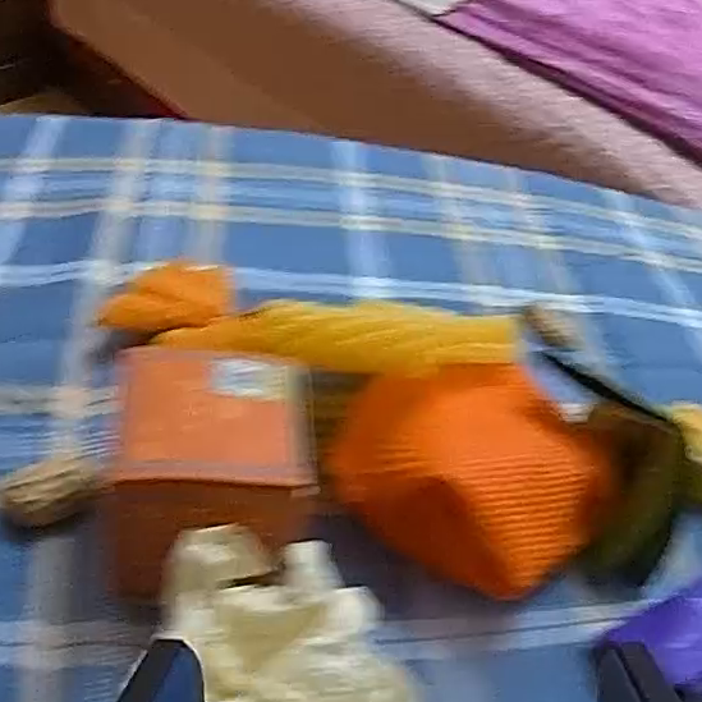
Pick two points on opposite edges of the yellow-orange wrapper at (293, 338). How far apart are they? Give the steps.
Physical size ≈ 11.2 cm
Edge pixels: (156, 338), (524, 338)
Apparent size = 524 - 156 = 368 px
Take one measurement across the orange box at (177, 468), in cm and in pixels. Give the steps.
Physical size ≈ 4.6 cm
Edge pixels: (102, 481), (307, 446)
Apparent size = sqrt((307 - 102)^2 + (481 - 446)^2) = 208 px
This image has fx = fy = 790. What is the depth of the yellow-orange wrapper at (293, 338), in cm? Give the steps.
Depth = focal length * physical size / apparent size = 790 * 11.2 / 368 = 24.0 cm
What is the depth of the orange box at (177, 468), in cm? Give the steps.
Depth = focal length * physical size / apparent size = 790 * 4.6 / 208 = 17.5 cm
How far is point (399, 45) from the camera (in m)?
0.857
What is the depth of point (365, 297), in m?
0.299
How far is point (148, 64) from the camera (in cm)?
117.2
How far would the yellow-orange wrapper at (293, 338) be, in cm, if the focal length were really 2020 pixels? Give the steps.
Depth = focal length * physical size / apparent size = 2020 * 11.2 / 368 = 61.5 cm
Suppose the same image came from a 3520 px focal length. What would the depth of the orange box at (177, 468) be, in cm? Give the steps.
Depth = focal length * physical size / apparent size = 3520 * 4.6 / 208 = 77.8 cm
